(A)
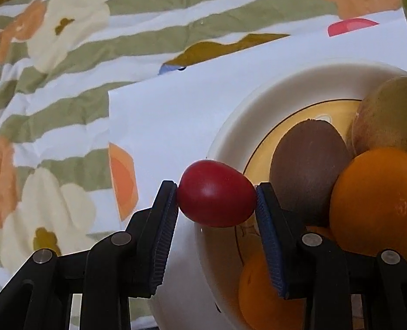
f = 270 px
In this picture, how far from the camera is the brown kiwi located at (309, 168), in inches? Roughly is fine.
5 in.

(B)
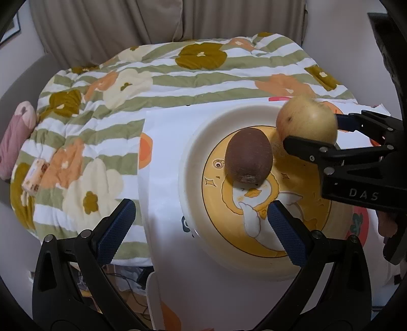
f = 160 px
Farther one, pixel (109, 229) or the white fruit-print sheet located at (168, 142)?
The white fruit-print sheet located at (168, 142).

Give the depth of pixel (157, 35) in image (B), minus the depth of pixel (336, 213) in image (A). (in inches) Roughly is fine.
27 in.

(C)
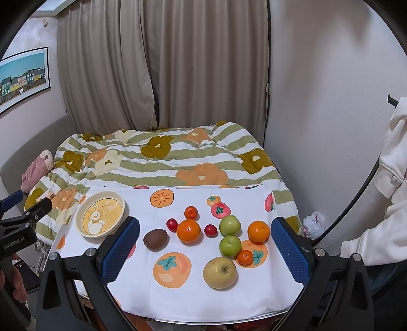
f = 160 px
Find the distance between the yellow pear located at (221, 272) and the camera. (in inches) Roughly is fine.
10 in.

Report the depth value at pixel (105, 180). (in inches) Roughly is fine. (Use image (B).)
16 in.

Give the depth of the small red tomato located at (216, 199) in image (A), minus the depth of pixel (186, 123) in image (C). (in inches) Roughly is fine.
-53 in.

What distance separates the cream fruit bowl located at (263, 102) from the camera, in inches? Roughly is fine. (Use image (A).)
6 in.

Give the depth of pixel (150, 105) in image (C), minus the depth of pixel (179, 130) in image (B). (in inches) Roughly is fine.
37 in.

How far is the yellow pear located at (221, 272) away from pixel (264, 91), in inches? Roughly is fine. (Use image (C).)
56 in.

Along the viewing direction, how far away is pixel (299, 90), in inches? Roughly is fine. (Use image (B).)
21 in.

